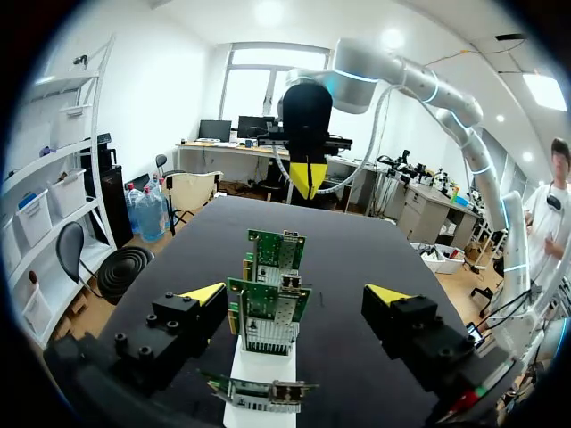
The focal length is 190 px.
The point at (249, 136): more than 5.8 ft from the lens or not?

Yes

What's the front-to-back distance from the point at (300, 365) to the point at (220, 65), relative to the camera? Answer in a sentence.

In this image, the point at (220, 65) is behind the point at (300, 365) by roughly 6.8 ft.

Depth estimate for the point at (409, 241), please. Answer in a sentence.

The estimated depth of the point at (409, 241) from the camera is 5.7 ft.

